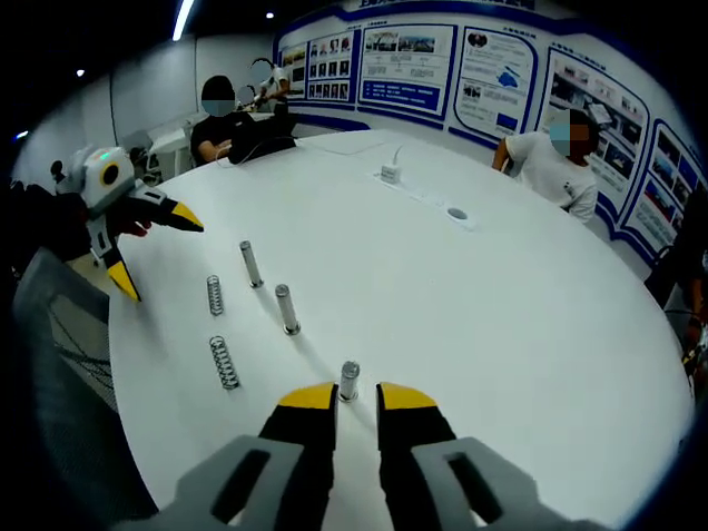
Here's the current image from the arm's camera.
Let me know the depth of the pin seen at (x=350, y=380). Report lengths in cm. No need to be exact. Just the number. 13
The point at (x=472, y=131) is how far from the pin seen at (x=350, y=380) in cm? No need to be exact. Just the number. 218
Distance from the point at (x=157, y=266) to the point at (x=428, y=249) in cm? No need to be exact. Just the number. 41
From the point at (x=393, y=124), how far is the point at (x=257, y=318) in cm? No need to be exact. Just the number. 256
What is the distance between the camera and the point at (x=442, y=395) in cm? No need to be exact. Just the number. 17
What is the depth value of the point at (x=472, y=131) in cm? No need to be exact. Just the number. 161
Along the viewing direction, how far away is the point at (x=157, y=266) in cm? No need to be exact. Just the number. 26
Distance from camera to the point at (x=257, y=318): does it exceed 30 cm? No
